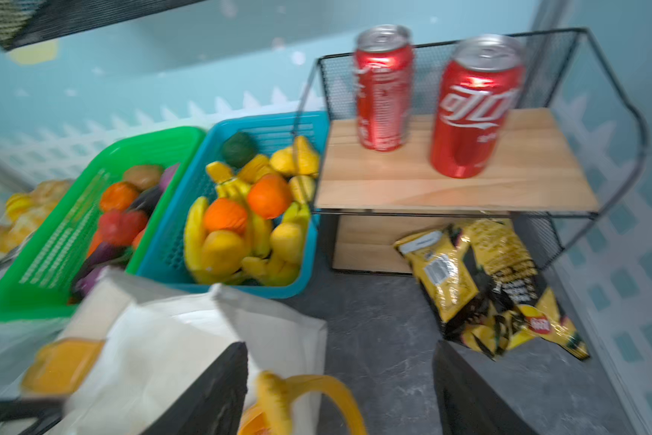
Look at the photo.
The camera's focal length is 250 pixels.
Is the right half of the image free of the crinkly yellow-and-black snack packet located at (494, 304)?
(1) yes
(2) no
(2)

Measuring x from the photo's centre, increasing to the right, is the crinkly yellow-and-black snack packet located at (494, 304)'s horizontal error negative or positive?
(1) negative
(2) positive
(2)

